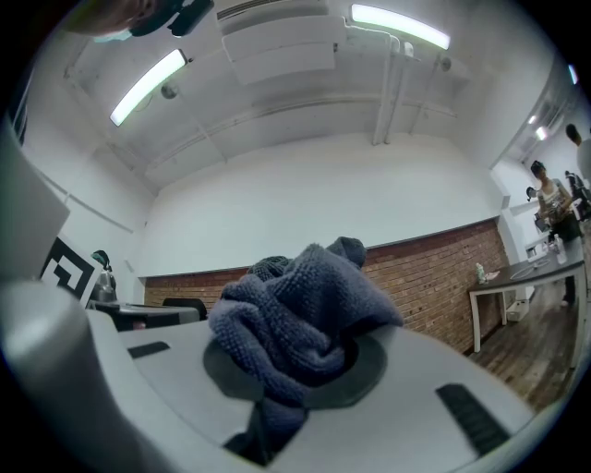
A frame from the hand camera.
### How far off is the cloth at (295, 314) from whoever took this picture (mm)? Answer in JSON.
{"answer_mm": 68}

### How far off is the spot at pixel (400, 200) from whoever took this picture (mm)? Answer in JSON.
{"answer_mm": 1224}

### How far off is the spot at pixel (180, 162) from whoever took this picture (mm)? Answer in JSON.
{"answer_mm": 1696}

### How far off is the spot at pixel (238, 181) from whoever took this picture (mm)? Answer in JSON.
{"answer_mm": 1643}

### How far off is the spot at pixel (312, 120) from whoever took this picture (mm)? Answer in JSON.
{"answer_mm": 1551}

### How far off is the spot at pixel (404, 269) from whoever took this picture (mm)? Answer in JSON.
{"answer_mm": 1106}

